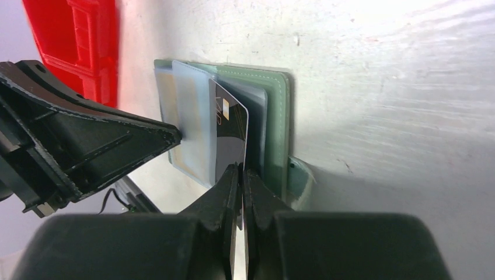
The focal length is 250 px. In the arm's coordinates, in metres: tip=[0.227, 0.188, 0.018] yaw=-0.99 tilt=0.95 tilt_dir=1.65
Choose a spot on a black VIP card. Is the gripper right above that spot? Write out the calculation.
Black VIP card: pixel (229, 137)
Spot straight below the gripper: (257, 162)
Gap right in the image ≈ -0.015 m
Gap up in the image ≈ 0.015 m
Image right, in the arm's axes = (cos(yaw), sin(yaw)) = (cos(-0.99), sin(-0.99)) = (0.549, -0.836)
Image up, in the arm's axes = (-sin(yaw), cos(yaw)) = (0.836, 0.549)
Move = gap right × image right + gap up × image up = -0.015 × (0.549, -0.836) + 0.015 × (0.836, 0.549) = (0.004, 0.021) m
Goal = tip + move = (0.227, 0.188) + (0.004, 0.021) = (0.231, 0.209) m
Length of the move = √(0.004² + 0.021²) = 0.021 m
Lined up (within 0.02 m)? 0.021 ≥ 0.02, so no
